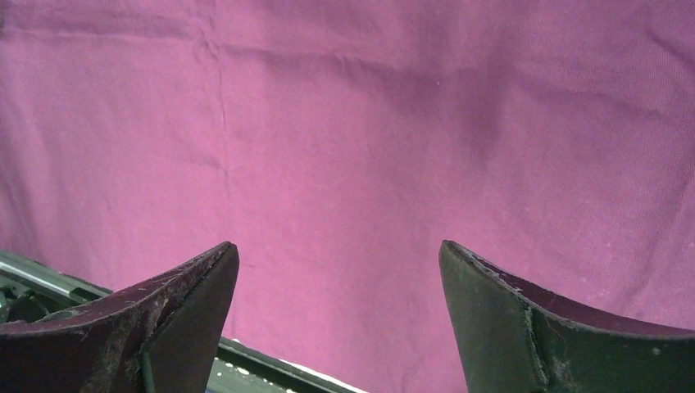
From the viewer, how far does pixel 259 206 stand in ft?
0.96

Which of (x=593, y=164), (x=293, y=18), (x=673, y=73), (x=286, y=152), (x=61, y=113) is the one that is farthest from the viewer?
(x=61, y=113)

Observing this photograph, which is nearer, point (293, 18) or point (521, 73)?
point (521, 73)

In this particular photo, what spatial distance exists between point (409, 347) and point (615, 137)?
0.21 meters

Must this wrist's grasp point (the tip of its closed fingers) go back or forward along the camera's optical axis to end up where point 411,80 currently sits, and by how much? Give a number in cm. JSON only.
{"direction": "forward", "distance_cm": 6.6}

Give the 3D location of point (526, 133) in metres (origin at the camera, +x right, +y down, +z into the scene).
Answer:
(0.103, -0.038, 0.204)

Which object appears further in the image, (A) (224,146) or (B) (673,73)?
(A) (224,146)

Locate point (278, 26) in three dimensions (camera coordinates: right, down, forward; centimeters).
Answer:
(-4.6, -11.3, 23.1)

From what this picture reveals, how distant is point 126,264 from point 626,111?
461mm

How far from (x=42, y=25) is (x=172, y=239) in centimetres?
21.6

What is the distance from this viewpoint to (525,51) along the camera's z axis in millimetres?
189

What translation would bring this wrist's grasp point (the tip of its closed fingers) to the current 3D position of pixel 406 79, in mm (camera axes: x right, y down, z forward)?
(39, -94, 67)

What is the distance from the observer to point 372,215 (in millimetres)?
260

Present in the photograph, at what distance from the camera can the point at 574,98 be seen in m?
0.19

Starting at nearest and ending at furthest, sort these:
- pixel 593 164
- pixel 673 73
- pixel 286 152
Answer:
pixel 673 73, pixel 593 164, pixel 286 152

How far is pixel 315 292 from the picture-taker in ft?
1.01

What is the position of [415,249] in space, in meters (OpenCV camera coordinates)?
(0.049, 0.037, 0.257)

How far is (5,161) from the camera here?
15.76 inches

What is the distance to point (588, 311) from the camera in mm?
80

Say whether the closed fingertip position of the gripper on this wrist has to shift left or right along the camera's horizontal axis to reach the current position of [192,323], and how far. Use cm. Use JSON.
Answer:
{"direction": "left", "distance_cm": 4.1}

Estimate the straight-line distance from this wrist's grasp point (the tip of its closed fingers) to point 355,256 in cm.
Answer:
13.2

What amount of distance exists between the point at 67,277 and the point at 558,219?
565mm

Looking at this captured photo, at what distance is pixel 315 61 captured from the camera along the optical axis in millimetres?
231

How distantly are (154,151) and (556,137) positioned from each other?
31.2cm

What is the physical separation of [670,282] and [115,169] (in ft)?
1.45

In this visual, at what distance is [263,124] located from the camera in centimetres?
26.3

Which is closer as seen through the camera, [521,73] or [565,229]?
[521,73]
